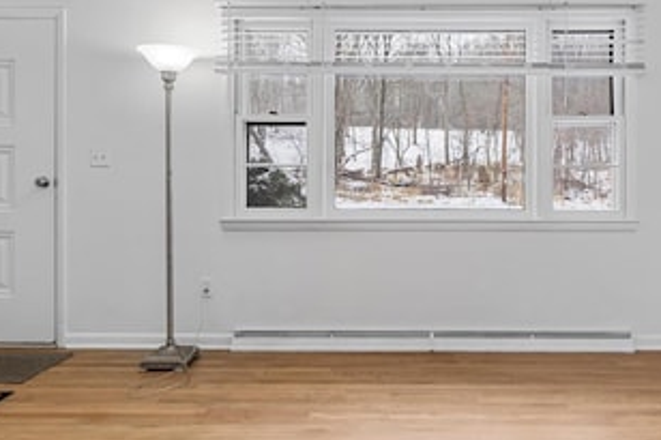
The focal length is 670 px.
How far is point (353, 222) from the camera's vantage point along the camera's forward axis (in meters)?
4.19

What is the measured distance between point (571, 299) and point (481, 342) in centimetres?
62

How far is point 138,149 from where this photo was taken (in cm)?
436

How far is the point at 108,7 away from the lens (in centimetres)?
431

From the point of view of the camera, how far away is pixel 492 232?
160 inches

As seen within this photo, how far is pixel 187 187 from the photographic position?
4.34 meters

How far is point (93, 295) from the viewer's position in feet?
14.7

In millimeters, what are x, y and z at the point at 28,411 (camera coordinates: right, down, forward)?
(-1364, 866, 3466)

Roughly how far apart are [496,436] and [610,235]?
1.70m

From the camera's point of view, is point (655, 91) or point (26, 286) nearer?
point (655, 91)

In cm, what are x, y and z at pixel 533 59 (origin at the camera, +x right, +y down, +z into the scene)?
(126, -100, 396)

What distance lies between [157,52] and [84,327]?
1.79m

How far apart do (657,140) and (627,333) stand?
1.20m

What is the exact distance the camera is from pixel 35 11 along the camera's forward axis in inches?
172

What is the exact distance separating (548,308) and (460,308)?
54cm

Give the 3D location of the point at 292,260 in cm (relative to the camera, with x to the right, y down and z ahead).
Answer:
(-21, 24, 429)

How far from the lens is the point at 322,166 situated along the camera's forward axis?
424cm

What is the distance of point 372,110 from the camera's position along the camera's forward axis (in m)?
4.20

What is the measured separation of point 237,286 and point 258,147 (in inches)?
34.5
